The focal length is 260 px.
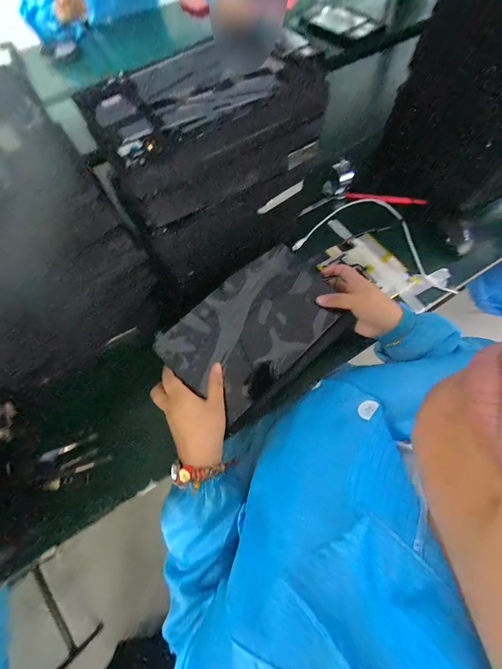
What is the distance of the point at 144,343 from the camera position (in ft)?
1.171

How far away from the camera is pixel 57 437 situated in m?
0.321

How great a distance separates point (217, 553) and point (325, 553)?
16.3 cm

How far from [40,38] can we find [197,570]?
155.6 centimetres

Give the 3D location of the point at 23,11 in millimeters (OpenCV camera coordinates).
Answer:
(-731, -1040, 847)

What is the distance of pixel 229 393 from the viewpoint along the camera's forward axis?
34.2cm

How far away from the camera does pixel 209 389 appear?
1.097 feet

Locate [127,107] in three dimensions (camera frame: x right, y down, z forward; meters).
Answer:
(-0.133, -0.243, 0.282)

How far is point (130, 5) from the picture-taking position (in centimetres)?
91.5

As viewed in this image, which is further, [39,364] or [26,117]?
[39,364]

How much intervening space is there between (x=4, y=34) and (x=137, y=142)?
125.5 cm

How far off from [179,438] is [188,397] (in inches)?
1.90

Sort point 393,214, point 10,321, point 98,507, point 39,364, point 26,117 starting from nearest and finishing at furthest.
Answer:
1. point 26,117
2. point 10,321
3. point 39,364
4. point 98,507
5. point 393,214

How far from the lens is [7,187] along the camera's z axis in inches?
9.02

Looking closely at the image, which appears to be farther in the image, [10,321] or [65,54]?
[65,54]

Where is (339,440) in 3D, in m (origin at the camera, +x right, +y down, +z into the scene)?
(0.080, 0.097, 0.237)

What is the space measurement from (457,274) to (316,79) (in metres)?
0.917

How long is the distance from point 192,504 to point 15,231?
12.55 inches

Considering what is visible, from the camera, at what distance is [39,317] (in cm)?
28.6

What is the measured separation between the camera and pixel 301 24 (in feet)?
2.738

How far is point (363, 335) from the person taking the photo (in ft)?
1.232

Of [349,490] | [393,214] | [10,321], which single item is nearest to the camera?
[349,490]

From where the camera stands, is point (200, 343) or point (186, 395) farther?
point (200, 343)
